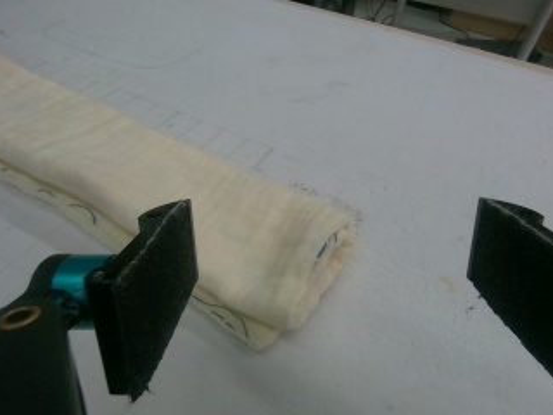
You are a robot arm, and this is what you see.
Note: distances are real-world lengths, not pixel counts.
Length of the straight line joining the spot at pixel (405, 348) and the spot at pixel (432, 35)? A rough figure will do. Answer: 2.48 metres
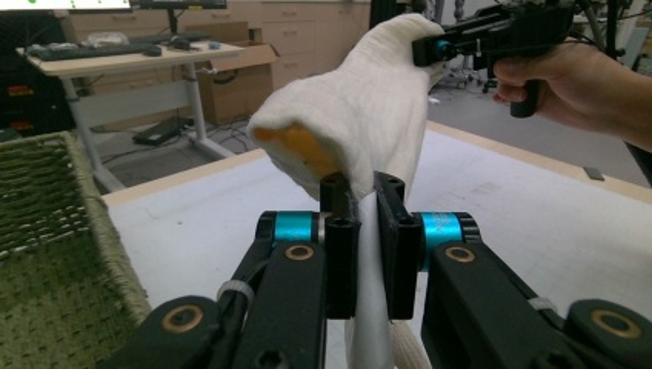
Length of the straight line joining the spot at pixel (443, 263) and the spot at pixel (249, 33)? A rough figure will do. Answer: 3.02 metres
